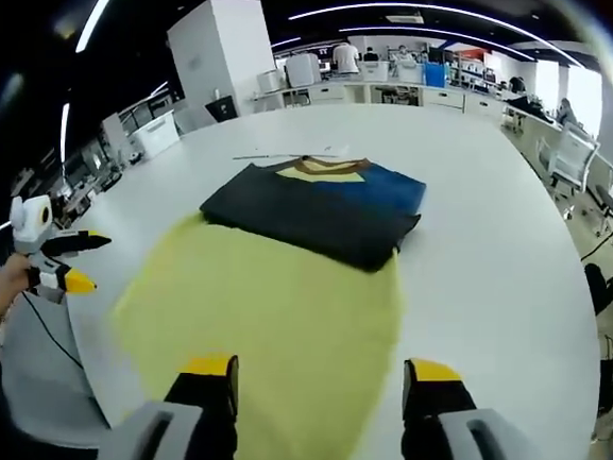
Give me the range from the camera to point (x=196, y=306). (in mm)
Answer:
212 mm
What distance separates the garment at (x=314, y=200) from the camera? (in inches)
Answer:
12.0 in
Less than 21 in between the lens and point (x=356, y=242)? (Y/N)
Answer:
Y
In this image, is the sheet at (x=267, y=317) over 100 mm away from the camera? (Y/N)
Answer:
Y
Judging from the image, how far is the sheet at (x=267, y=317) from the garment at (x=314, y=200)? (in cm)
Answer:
17.2 cm
